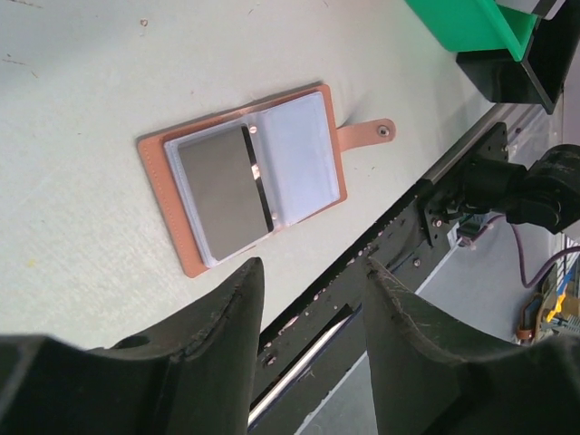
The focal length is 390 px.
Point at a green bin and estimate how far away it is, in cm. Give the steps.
Pixel: (472, 26)
Opposite edges: (421, 18), (530, 34)
Apparent size = sqrt((530 - 421)^2 + (34 - 18)^2) = 110 px
Physical size: about 10.4 cm
Distance = focal length * physical size / apparent size = 390 * 10.4 / 110 = 36.9 cm
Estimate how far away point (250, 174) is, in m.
0.287
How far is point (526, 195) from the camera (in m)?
0.417
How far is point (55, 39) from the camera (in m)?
0.200
